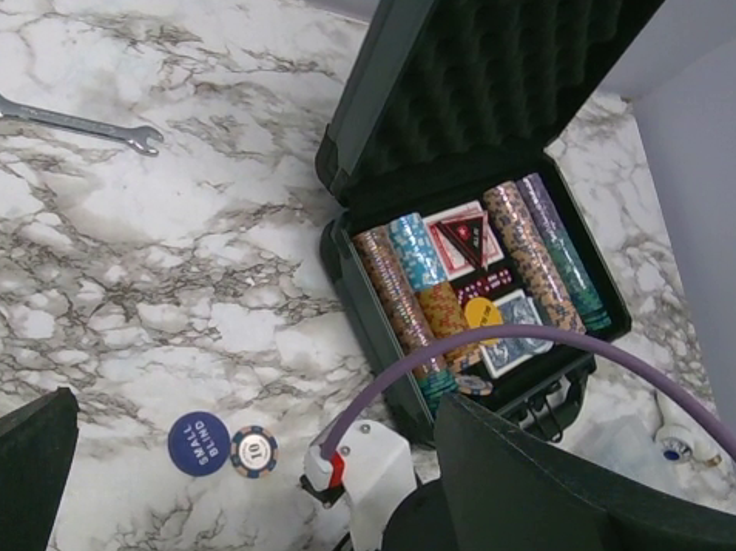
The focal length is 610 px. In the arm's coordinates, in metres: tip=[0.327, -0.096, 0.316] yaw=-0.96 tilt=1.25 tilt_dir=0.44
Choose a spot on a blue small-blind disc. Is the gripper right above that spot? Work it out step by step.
Blue small-blind disc: pixel (196, 443)
Where the gripper would land: (68, 495)
Error right in the picture ≈ 0.087 m
Error up in the picture ≈ 0.040 m
Picture right, in the arm's axes = (cos(yaw), sin(yaw)) = (cos(-0.96), sin(-0.96)) = (0.574, -0.819)
Picture up, in the arm's axes = (-sin(yaw), cos(yaw)) = (0.819, 0.574)
Move = error right × picture right + error up × picture up = 0.087 × (0.574, -0.819) + 0.040 × (0.819, 0.574) = (0.083, -0.048) m
Goal = tip + move = (0.327, -0.096) + (0.083, -0.048) = (0.410, -0.144) m
Length of the move = √(0.083² + (-0.048)²) = 0.096 m
Lined up (within 0.02 m)? 0.096 ≥ 0.02, so no
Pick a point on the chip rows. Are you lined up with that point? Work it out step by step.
Chip rows: pixel (415, 286)
Where the gripper would land: (68, 495)
Error right in the picture ≈ 0.272 m
Error up in the picture ≈ 0.187 m
Picture right, in the arm's axes = (cos(yaw), sin(yaw)) = (cos(-0.96), sin(-0.96)) = (0.574, -0.819)
Picture up, in the arm's axes = (-sin(yaw), cos(yaw)) = (0.819, 0.574)
Move = error right × picture right + error up × picture up = 0.272 × (0.574, -0.819) + 0.187 × (0.819, 0.574) = (0.309, -0.115) m
Goal = tip + move = (0.327, -0.096) + (0.309, -0.115) = (0.636, -0.211) m
Length of the move = √(0.309² + (-0.115)²) = 0.330 m
Lined up (within 0.02 m)? 0.330 ≥ 0.02, so no
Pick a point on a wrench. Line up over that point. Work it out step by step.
Wrench: pixel (62, 119)
Where the gripper would land: (68, 495)
Error right in the picture ≈ -0.038 m
Error up in the picture ≈ 0.283 m
Picture right, in the arm's axes = (cos(yaw), sin(yaw)) = (cos(-0.96), sin(-0.96)) = (0.574, -0.819)
Picture up, in the arm's axes = (-sin(yaw), cos(yaw)) = (0.819, 0.574)
Move = error right × picture right + error up × picture up = -0.038 × (0.574, -0.819) + 0.283 × (0.819, 0.574) = (0.210, 0.194) m
Goal = tip + move = (0.327, -0.096) + (0.210, 0.194) = (0.537, 0.098) m
Length of the move = √(0.210² + 0.194²) = 0.286 m
Already lined up (within 0.02 m)? 0.286 ≥ 0.02, so no
